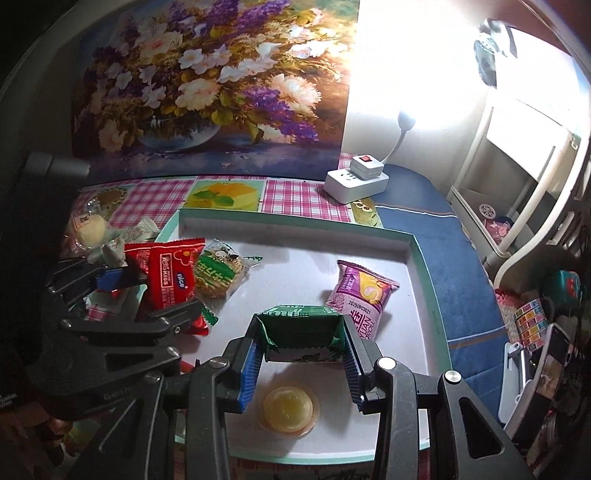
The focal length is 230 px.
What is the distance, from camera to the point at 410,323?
0.21 m

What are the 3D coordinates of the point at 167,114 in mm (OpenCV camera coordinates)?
(-223, -246, 277)

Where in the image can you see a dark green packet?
(301,325)

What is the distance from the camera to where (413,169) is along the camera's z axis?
0.46 m

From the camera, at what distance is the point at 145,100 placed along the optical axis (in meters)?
0.25

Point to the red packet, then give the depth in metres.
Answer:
(170, 277), 0.154 metres

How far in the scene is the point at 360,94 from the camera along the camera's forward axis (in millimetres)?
349

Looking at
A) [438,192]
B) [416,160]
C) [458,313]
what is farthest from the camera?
[416,160]

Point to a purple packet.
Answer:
[364, 295]

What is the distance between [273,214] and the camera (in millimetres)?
250

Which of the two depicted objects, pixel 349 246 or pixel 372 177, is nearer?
pixel 349 246

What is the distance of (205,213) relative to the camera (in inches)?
9.75

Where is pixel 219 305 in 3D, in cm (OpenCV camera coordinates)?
(-7.4, 4.3, 20.2)

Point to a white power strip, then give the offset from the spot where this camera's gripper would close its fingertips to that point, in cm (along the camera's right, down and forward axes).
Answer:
(357, 181), offset (8.5, -15.4, 18.9)

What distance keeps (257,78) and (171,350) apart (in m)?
0.36

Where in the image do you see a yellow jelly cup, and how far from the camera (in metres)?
(290, 410), 0.122 metres

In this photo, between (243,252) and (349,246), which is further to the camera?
(349,246)

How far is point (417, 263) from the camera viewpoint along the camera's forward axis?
9.46 inches

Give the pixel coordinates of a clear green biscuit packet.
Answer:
[218,277]

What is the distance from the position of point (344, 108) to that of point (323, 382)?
0.36 metres

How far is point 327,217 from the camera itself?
0.30 metres

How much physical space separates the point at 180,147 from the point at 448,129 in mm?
553

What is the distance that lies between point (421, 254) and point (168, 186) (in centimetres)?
38.9
